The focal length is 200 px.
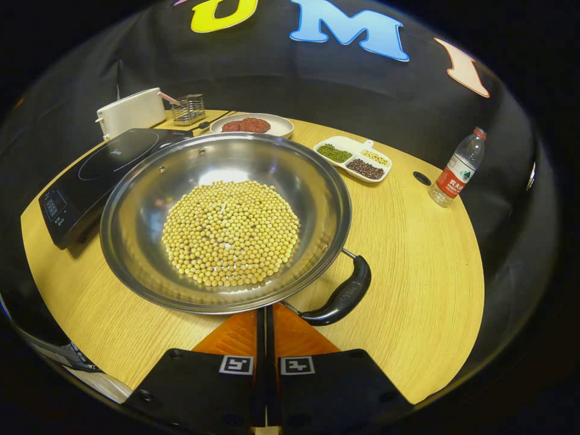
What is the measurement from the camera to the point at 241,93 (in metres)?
0.562

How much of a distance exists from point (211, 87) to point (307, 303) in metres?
0.852

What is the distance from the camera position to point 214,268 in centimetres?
18.4

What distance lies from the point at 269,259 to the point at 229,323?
0.333 ft

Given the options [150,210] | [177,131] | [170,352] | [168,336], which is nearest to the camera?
[170,352]

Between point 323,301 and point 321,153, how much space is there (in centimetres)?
32.6

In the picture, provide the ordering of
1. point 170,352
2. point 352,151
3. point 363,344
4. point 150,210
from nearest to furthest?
point 170,352
point 363,344
point 150,210
point 352,151

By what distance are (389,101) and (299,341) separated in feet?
2.174

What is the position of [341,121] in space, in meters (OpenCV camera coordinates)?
(0.175, -0.351, 0.548)

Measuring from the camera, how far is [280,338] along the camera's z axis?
0.298ft

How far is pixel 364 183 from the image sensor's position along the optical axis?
35.6 cm

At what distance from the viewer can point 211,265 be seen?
0.610ft

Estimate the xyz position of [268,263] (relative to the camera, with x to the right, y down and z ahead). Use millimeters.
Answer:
(-22, 54, 197)

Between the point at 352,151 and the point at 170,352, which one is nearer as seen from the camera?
the point at 170,352

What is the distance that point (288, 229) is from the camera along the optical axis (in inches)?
8.97

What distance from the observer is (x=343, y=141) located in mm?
451

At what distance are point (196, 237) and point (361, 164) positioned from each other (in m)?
0.358

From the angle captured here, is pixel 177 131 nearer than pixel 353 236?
No

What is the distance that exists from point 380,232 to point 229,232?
0.216m

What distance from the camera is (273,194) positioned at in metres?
0.261

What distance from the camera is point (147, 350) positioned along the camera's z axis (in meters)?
0.110

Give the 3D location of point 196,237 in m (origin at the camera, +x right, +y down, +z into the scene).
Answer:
(-0.108, 0.026, 0.205)

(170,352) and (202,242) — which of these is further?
(202,242)
